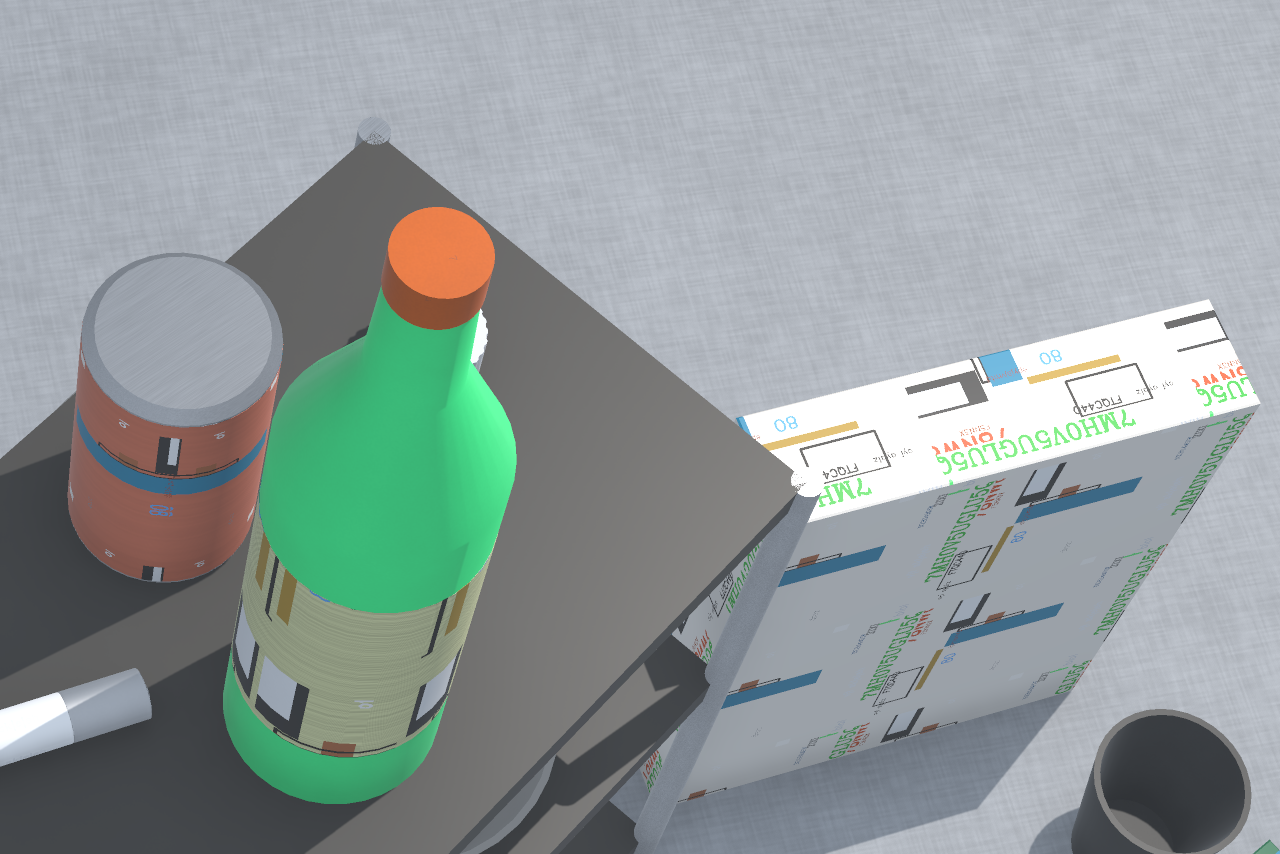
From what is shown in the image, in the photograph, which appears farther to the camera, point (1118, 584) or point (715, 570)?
point (1118, 584)

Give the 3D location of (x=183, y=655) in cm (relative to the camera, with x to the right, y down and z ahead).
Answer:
(-15.9, 8.0, 126.7)

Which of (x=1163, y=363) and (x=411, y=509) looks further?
(x=1163, y=363)

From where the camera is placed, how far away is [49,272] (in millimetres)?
1740

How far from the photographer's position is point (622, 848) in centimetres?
162.9

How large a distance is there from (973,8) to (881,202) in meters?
0.14

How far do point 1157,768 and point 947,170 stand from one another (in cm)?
35.3

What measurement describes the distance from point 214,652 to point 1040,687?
21.73 inches

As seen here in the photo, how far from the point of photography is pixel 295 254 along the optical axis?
1355 millimetres

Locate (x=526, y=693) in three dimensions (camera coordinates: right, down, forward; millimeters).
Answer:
(-40, 94, 1284)

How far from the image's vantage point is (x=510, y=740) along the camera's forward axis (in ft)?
4.18

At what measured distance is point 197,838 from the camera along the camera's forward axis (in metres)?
1.24

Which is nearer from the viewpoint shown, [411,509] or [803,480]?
[411,509]

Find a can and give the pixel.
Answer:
(172, 415)

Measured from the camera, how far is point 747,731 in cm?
161.0

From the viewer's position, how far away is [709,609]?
152.3 cm

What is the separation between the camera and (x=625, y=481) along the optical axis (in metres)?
1.33

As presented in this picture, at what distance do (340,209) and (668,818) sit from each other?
1.224 ft

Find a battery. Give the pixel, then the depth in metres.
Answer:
[73, 715], 1.230 metres
